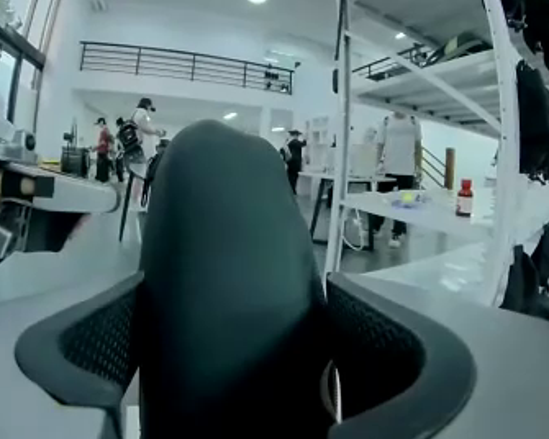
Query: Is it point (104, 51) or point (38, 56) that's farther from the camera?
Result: point (104, 51)
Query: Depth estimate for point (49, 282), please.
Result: 1.30 m
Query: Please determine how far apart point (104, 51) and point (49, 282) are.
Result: 5.65 m
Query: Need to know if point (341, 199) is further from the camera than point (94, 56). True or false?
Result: false
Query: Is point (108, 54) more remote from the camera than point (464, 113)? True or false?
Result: true
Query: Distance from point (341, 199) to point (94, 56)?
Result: 6.45 m
